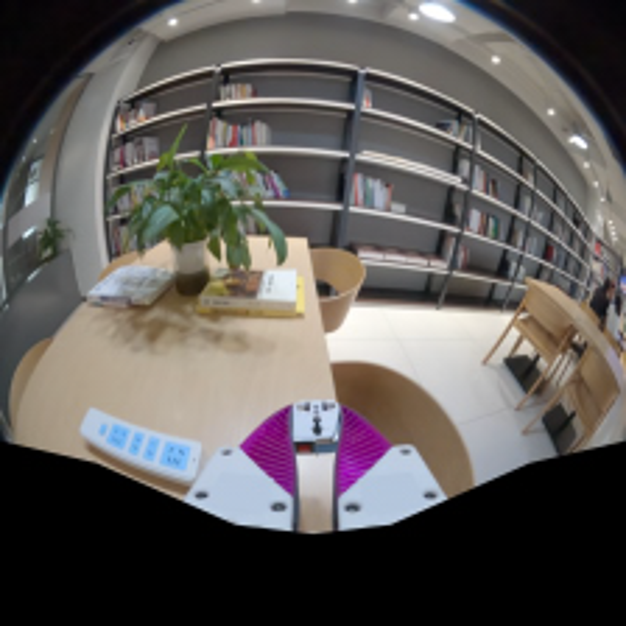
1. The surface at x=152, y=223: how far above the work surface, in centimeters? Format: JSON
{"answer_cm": 21.2}
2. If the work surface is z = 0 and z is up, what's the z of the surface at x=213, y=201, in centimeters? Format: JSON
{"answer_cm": 23.9}
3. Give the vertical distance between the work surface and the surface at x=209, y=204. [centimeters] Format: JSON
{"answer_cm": 23.6}
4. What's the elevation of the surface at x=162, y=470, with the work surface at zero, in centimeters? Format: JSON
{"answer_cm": 3.0}
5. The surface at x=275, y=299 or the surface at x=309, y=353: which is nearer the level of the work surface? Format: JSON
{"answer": "surface at x=309, y=353"}
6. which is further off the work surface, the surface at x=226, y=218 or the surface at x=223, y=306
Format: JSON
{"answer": "surface at x=226, y=218"}
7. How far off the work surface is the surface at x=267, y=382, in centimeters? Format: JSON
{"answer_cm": 0.0}
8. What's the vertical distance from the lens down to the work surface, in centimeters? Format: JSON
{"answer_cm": 28.5}
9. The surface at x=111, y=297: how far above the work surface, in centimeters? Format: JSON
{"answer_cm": 2.9}
